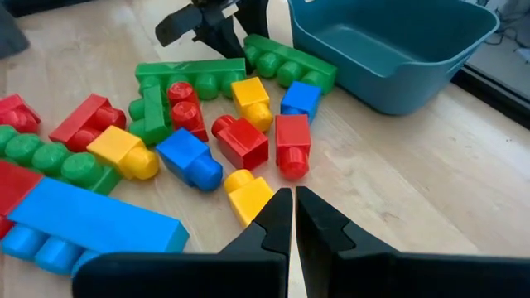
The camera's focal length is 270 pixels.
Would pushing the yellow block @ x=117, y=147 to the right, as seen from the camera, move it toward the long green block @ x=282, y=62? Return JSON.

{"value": "yes"}

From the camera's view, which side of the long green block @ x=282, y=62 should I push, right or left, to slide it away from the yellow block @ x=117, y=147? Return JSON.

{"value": "left"}

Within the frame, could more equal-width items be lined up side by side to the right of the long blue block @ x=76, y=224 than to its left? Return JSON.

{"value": "yes"}

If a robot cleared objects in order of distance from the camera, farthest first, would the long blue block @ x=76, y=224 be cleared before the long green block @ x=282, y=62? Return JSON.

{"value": "no"}

